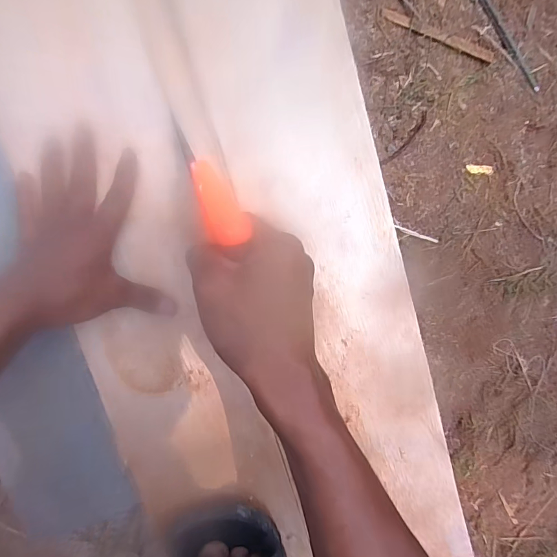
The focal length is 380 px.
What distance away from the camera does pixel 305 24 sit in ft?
1.230

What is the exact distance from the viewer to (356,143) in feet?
1.259

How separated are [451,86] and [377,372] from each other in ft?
1.589

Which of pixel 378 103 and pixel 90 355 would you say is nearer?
pixel 90 355

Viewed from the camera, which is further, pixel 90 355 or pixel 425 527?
pixel 425 527

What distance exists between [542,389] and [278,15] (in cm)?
70.3

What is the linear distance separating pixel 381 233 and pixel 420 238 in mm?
268

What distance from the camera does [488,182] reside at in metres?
0.635

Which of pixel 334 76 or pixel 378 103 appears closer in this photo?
pixel 334 76

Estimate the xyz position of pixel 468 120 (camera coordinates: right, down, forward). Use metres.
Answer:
(0.300, -0.248, 0.622)

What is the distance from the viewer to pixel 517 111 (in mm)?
638

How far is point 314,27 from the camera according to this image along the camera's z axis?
0.375 meters

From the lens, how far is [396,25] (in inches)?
23.82

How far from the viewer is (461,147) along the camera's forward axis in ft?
2.044

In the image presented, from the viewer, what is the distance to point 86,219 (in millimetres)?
336

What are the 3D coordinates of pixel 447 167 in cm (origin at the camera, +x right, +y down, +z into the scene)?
(27.1, -17.5, 62.2)

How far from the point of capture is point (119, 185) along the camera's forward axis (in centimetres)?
35.9

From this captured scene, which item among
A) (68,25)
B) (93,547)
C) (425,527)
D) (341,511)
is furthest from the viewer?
(93,547)

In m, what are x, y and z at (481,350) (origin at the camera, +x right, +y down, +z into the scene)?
(0.350, 0.126, 0.646)

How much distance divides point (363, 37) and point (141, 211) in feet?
1.509

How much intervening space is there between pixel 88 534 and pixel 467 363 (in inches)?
26.67

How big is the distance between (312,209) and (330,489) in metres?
0.251

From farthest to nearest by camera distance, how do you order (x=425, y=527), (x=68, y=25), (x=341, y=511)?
(x=425, y=527) > (x=68, y=25) > (x=341, y=511)
